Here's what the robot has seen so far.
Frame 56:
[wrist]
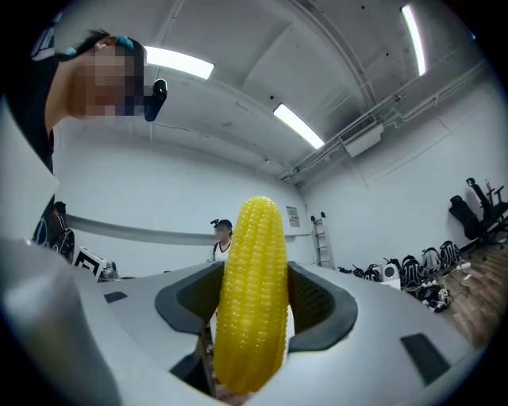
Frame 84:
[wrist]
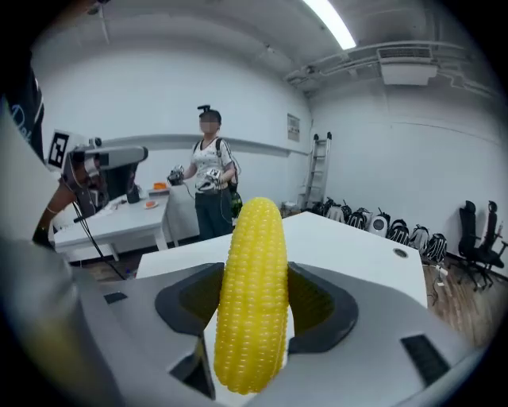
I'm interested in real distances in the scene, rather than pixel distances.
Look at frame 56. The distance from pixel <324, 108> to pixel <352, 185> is 1.9 metres.
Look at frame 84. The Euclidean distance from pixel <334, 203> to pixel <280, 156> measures 1.6 metres.
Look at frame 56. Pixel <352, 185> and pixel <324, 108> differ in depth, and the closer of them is pixel <324, 108>.
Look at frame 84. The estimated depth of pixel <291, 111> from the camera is 2.1 metres.
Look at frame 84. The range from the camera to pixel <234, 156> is 1.7 metres.
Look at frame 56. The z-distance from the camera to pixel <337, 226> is 2.7 metres.
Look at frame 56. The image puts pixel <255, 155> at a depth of 2.6 metres.
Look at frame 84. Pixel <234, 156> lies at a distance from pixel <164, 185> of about 1.1 metres.
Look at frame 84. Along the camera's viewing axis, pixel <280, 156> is 2.3 metres out.
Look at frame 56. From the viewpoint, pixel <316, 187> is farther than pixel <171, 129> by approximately 1.7 metres.
